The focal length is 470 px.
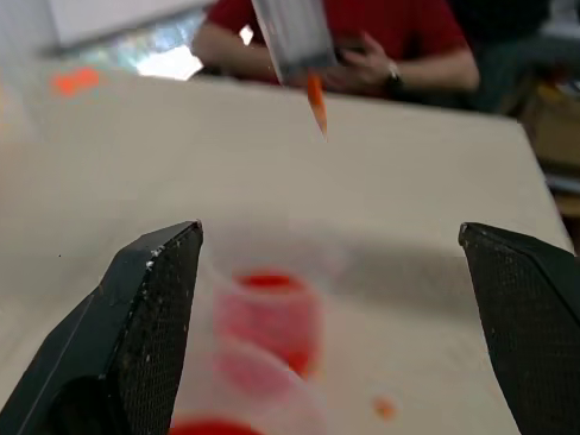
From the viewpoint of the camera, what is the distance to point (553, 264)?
75 millimetres

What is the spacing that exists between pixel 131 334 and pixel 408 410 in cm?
25.1

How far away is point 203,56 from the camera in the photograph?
1017 mm

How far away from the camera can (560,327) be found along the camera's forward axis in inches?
2.65

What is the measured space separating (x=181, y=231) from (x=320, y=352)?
0.23m

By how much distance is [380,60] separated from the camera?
2.931 ft

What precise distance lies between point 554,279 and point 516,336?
0.043ft

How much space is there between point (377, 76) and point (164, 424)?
889 millimetres

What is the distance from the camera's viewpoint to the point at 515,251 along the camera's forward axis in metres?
0.08

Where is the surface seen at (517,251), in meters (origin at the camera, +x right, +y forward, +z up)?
(0.040, 0.081, -0.006)

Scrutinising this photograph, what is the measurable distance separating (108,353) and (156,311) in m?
0.01

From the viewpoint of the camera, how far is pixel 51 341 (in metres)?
0.06

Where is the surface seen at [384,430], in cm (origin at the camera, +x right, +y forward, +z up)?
(5.3, 26.5, -12.0)

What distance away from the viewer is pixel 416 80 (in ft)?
3.07

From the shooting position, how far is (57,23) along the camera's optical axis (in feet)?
3.03

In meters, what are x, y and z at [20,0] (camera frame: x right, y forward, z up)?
(-0.504, 0.850, 0.407)

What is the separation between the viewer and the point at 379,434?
0.26 metres
